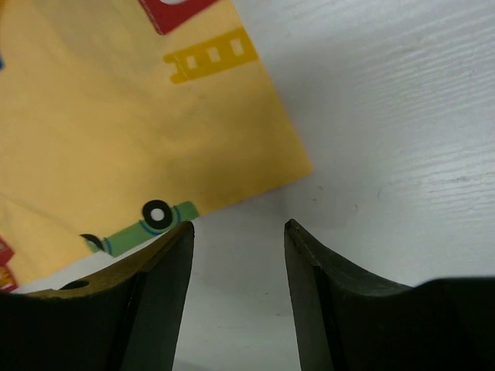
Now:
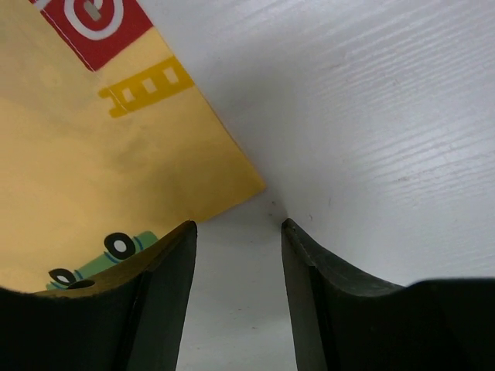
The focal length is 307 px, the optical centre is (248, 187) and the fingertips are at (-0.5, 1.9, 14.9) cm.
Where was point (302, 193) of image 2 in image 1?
[351, 181]
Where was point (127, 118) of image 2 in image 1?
[187, 85]
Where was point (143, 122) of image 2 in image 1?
[202, 91]
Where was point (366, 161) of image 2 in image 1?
[426, 155]
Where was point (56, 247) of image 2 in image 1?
[95, 210]
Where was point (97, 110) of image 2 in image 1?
[159, 75]
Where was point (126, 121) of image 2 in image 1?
[185, 88]
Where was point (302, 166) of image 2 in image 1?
[355, 153]
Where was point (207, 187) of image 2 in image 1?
[254, 165]
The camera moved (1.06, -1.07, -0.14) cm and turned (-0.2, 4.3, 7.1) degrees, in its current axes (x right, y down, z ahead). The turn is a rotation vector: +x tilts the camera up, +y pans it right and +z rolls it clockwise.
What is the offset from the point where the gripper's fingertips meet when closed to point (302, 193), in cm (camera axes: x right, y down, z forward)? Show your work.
Match in image 1: (351, 181)
Lens distortion: small
With the camera's turn undone = (351, 181) rotated by (0.2, -4.3, -7.1) degrees = (324, 169)
Parallax in y = 169 - 193 = -24 px
Pixels from centre = 169 - 187 = -18 px
Depth = (focal length * move down - pixels from centre * move ahead) / parallax = (307 * (-1.07) - (-18) * (-0.14)) / (-24) = (-328.49 - 2.52) / (-24) = -331.01 / (-24) = 13.8 cm
Right of the camera = (x - centre x) * depth / focal length = (302 - 248) * 13.8 / 307 = 2.4 cm
Down from the camera = (y - centre y) * depth / focal length = (193 - 187) * 13.8 / 307 = 0.3 cm
From the fingertips = (right, down, depth) - fingertips = (2.4, 0.3, 13.8) - (-0.5, 1.9, 14.9) = (2.9, -1.6, -1.1) cm
Between the fingers? no
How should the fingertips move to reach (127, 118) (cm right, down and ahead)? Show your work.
Match in image 1: (187, 85)
Lens distortion: small
With the camera's turn undone = (187, 85) rotated by (0.2, -4.3, -7.1) degrees = (150, 92)
Parallax in y = 92 - 118 = -26 px
Pixels from centre = 92 - 187 = -95 px
Depth = (focal length * move down - pixels from centre * move ahead) / parallax = (307 * (-1.07) - (-95) * (-0.14)) / (-26) = (-328.49 - 13.3) / (-26) = -341.79 / (-26) = 13.1 cm
Right of the camera = (x - centre x) * depth / focal length = (127 - 248) * 13.1 / 307 = -5.2 cm
Down from the camera = (y - centre y) * depth / focal length = (118 - 187) * 13.1 / 307 = -2.9 cm
From the fingertips = (right, down, depth) - fingertips = (-5.2, -2.9, 13.1) - (-0.5, 1.9, 14.9) = (-4.7, -4.8, -1.8) cm
Between the fingers? no
